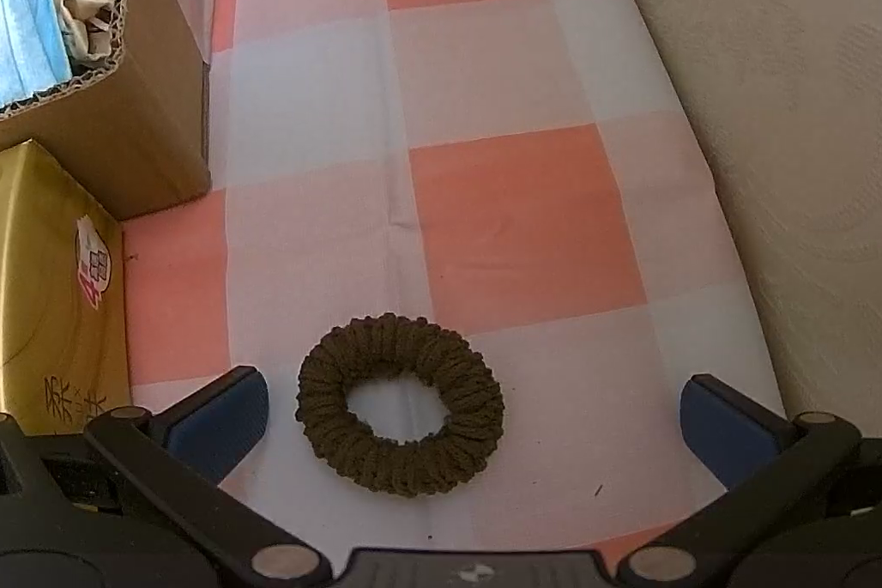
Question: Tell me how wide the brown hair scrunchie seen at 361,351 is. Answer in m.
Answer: roughly 0.047 m

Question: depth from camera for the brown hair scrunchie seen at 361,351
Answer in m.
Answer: roughly 0.146 m

